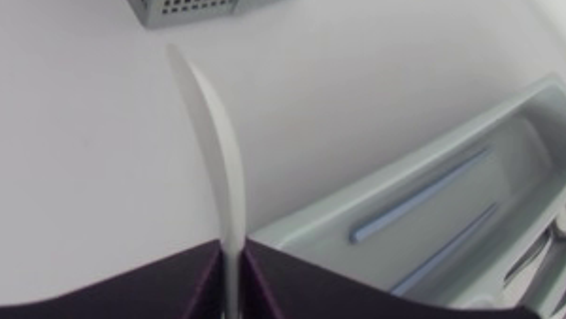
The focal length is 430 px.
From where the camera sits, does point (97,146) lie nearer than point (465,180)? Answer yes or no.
Yes.
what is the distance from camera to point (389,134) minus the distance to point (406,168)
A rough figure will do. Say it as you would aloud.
Sixty-nine millimetres.
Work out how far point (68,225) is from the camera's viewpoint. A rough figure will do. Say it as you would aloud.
One hundred ninety-one millimetres.
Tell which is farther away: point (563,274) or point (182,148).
Point (563,274).
